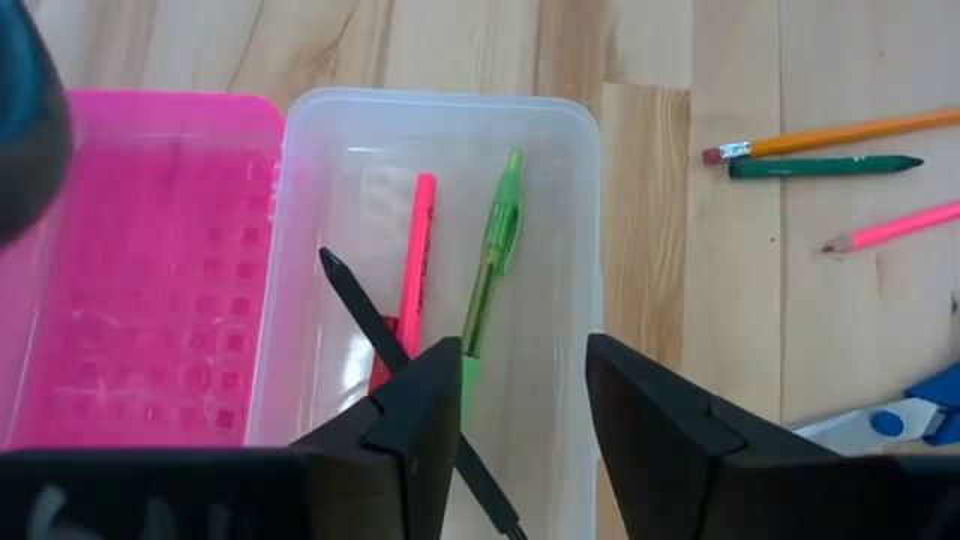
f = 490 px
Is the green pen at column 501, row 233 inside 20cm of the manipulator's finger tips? yes
